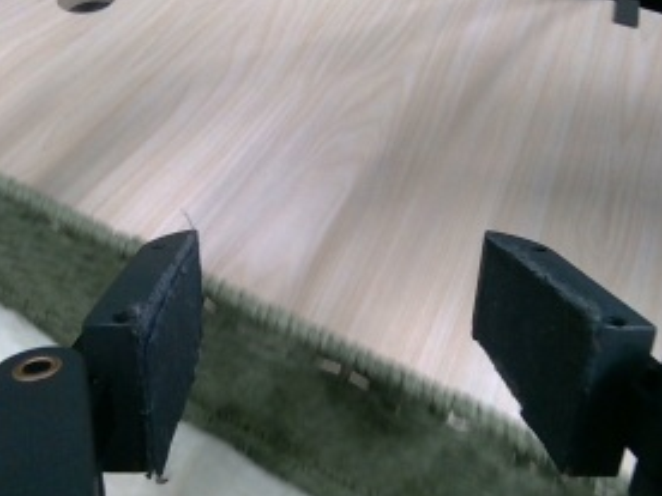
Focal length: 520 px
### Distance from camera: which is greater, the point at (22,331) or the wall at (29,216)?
the point at (22,331)

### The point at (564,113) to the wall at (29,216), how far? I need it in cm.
37.6 centimeters

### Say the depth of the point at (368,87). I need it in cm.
40.1 centimeters

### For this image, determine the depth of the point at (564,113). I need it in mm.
406 millimeters

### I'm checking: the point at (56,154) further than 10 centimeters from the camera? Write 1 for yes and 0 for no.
1

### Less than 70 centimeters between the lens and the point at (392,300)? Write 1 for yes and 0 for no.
1

